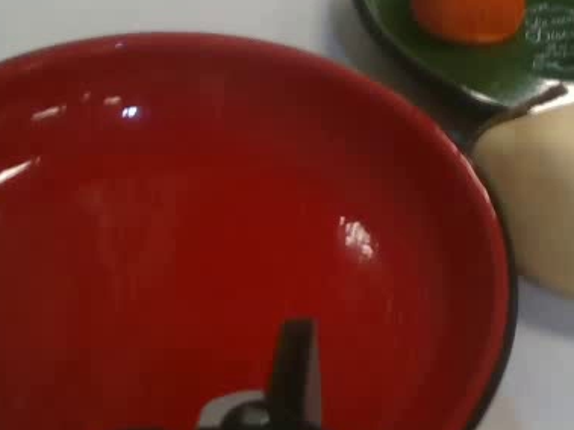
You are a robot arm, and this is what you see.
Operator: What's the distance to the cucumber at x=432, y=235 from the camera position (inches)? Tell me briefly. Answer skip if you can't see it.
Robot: skip
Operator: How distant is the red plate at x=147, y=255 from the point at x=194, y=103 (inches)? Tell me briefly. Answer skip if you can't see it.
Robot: Somewhere around 3.1 in.
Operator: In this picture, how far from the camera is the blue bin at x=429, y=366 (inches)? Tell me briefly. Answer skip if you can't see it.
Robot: skip
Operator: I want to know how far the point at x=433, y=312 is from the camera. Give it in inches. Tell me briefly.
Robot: Depth: 13.1 in.
